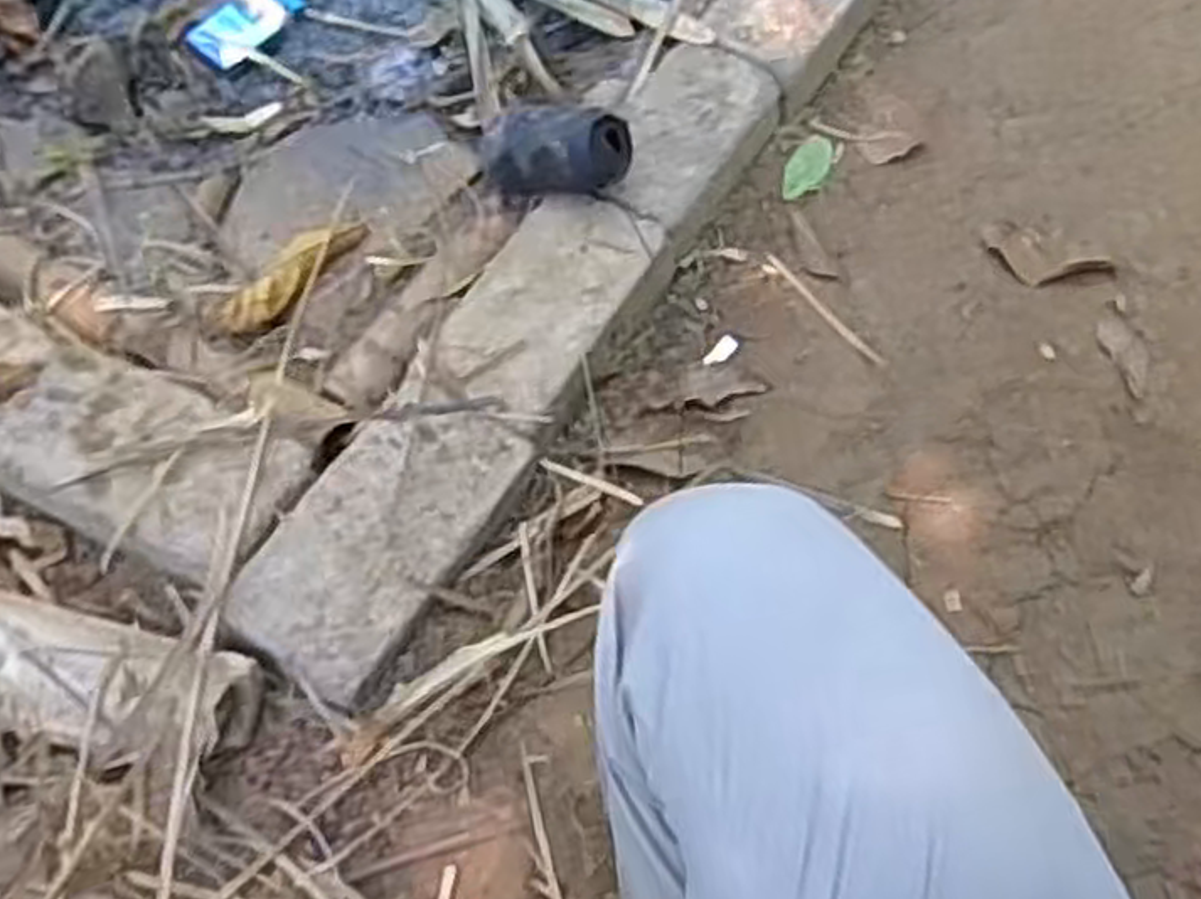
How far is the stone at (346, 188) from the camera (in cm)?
101.2
